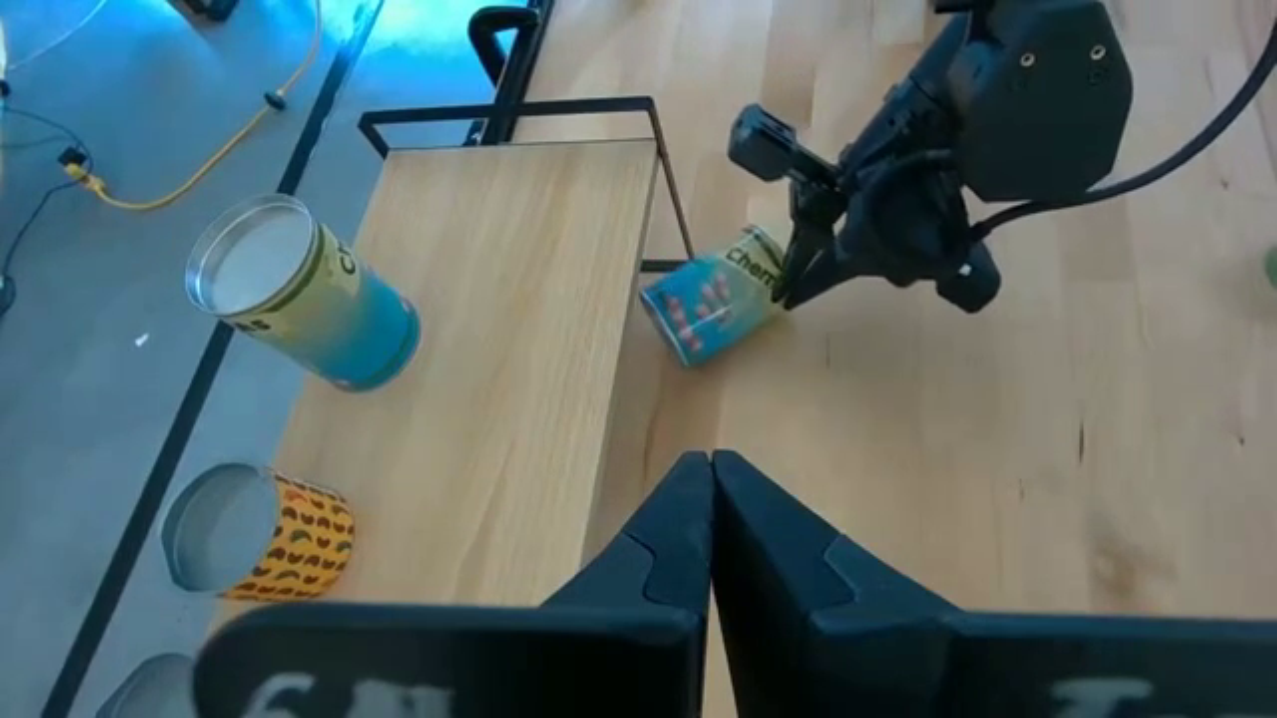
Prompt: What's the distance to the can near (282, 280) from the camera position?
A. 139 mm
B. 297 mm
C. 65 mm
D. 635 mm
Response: B.

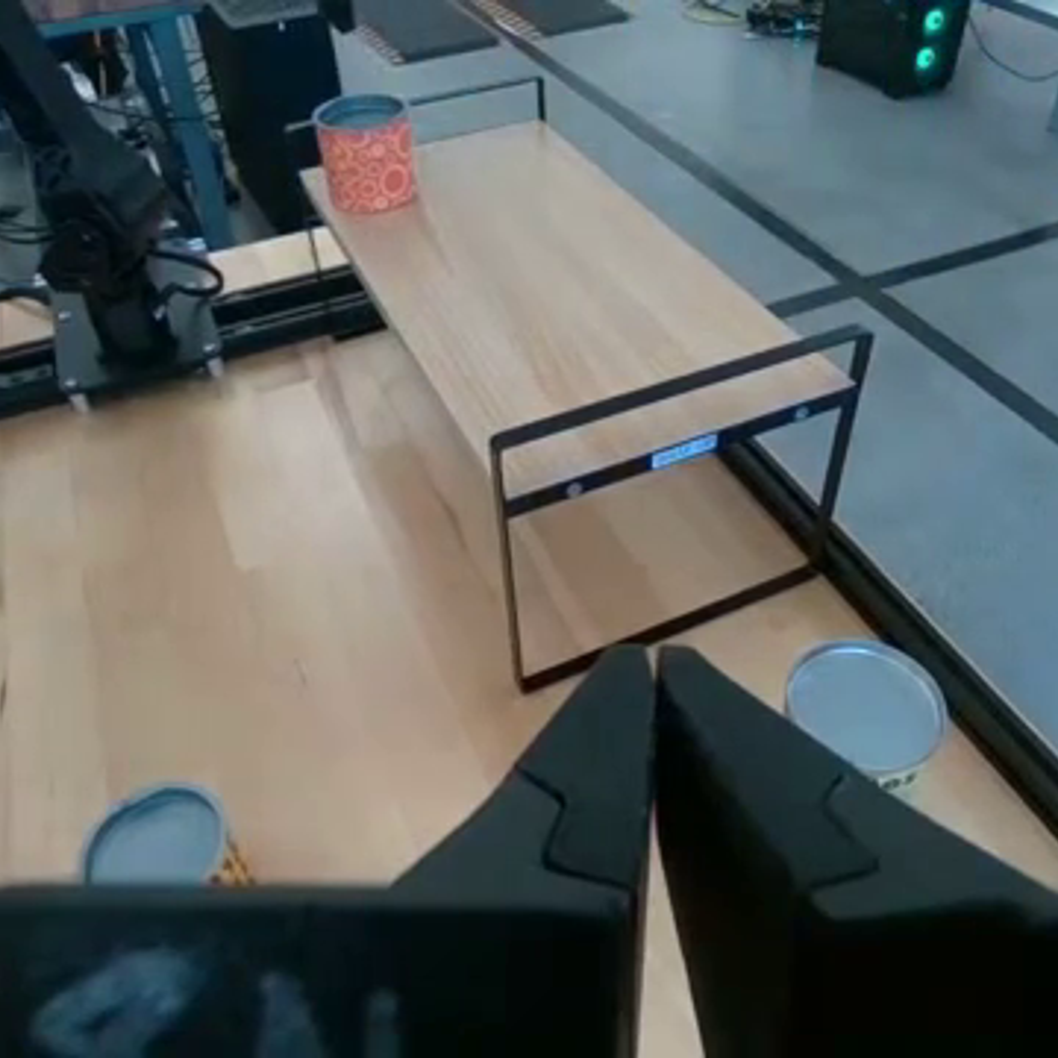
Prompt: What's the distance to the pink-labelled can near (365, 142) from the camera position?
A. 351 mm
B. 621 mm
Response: B.

